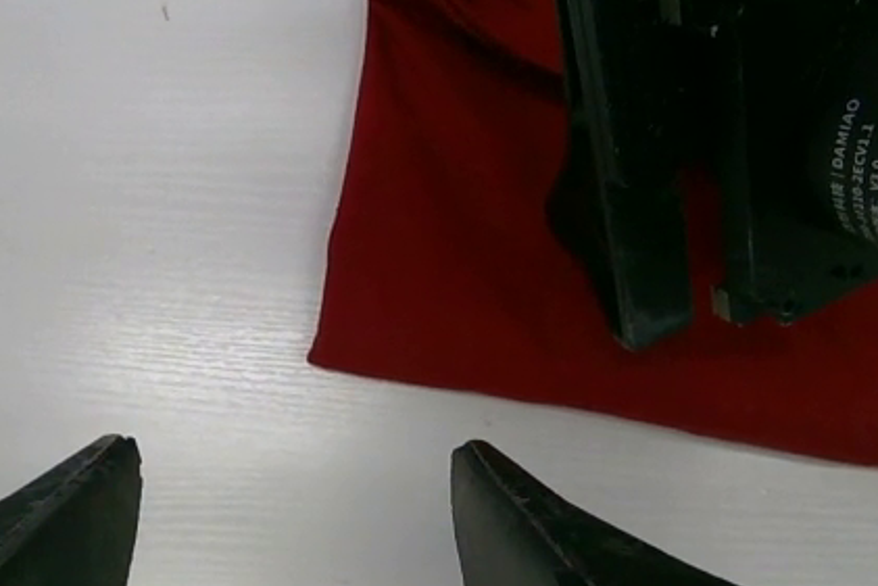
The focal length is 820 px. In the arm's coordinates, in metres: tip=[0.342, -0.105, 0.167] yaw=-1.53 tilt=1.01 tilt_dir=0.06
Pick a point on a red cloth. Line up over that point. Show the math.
Red cloth: at (453, 290)
Where the gripper would land: (325, 461)
Gap right in the picture ≈ 0.048 m
Gap up in the picture ≈ 0.061 m
Picture right, in the arm's axes = (cos(yaw), sin(yaw)) = (cos(-1.53), sin(-1.53)) = (0.041, -0.999)
Picture up, in the arm's axes = (-sin(yaw), cos(yaw)) = (0.999, 0.041)
Move = gap right * picture right + gap up * picture up = 0.048 * (0.041, -0.999) + 0.061 * (0.999, 0.041) = (0.063, -0.045) m
Goal = tip + move = (0.342, -0.105) + (0.063, -0.045) = (0.405, -0.150) m
Length of the move = sqrt(0.063^2 + (-0.045)^2) = 0.077 m
Lined up before the move (within 0.02 m)? 0.077 >= 0.02, so no
